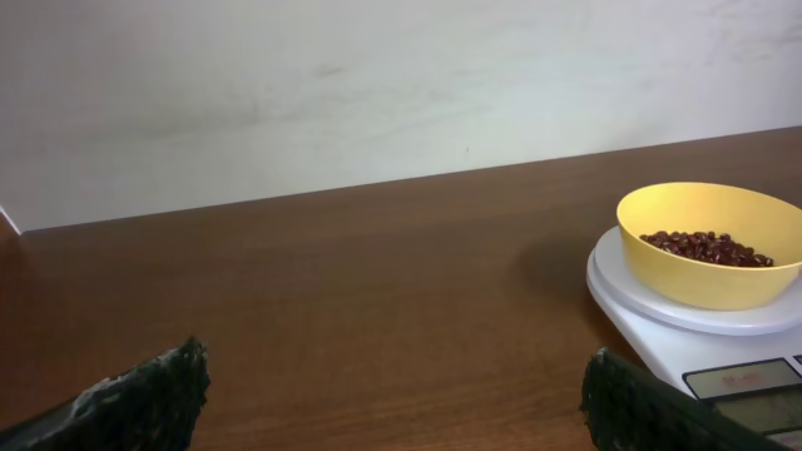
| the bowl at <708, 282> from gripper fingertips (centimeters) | 25.5 |
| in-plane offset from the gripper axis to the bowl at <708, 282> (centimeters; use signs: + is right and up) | [19.7, -7.3] |
